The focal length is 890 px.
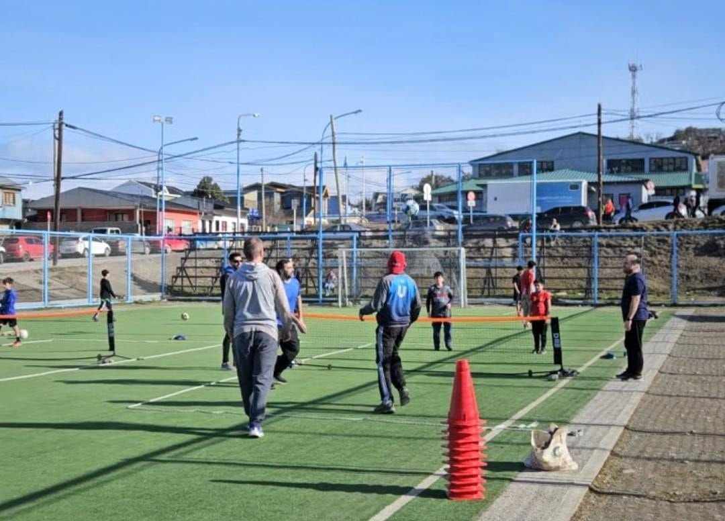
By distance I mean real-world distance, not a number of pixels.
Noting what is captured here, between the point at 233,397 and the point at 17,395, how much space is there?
3059mm

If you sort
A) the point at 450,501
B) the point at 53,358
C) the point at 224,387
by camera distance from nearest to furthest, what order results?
the point at 450,501 → the point at 224,387 → the point at 53,358

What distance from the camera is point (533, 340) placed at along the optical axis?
68.4ft

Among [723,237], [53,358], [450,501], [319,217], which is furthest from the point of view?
[723,237]

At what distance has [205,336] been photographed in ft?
73.7

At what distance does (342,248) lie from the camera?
3725cm

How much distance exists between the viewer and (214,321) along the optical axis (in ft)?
92.7

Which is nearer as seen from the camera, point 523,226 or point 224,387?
point 224,387

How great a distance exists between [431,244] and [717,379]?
25281 millimetres

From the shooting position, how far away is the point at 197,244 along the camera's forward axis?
45.0 meters

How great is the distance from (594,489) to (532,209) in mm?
29040

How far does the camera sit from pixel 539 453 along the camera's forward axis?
784 cm

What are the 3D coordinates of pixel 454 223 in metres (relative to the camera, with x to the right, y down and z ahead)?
(5.58, -2.23, 54.12)

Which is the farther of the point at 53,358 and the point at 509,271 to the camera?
the point at 509,271

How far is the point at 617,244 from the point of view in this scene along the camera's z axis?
44.2m

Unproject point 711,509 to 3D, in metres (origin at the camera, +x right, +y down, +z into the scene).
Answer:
(2.74, 1.96, 6.97)

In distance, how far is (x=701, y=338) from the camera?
21625mm

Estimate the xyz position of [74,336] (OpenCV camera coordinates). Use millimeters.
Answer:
(-7220, 1908, 22250)

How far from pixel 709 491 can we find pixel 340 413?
4814 millimetres

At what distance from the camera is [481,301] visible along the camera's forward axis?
37531 mm

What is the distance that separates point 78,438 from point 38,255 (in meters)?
26.4

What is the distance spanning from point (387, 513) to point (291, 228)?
2468 inches

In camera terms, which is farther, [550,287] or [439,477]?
[550,287]
